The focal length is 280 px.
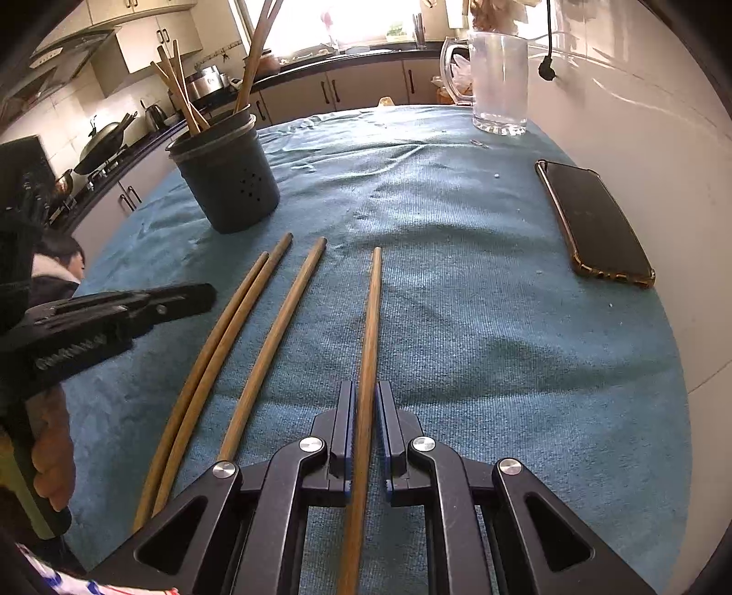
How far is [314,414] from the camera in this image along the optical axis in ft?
0.42

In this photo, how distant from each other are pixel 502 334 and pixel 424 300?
47 millimetres

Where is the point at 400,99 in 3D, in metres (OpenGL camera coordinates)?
(0.189, 1.029, -1.033)

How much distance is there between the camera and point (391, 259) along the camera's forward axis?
17.7 cm

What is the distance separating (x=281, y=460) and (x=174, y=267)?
238mm

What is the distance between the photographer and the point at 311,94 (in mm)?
1057

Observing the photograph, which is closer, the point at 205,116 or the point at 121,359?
the point at 121,359

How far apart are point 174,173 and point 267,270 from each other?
1.645 ft

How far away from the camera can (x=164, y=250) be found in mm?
250

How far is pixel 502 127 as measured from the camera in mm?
277

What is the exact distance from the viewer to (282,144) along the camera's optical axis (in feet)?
1.16

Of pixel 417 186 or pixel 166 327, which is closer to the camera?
pixel 166 327

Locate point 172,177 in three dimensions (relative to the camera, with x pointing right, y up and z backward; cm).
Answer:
(-38.5, 28.4, -42.6)

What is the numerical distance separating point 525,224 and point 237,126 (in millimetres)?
233

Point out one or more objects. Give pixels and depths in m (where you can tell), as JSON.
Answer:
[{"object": "blue cloth", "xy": [458, 321], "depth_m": 0.143}, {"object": "glass mug", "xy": [499, 83]}, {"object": "single chopstick", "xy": [274, 336], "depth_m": 0.152}, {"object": "black phone", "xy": [595, 220]}]

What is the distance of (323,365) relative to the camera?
14.3 centimetres

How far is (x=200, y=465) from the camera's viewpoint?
0.12 metres

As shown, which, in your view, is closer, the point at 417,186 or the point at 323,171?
the point at 417,186
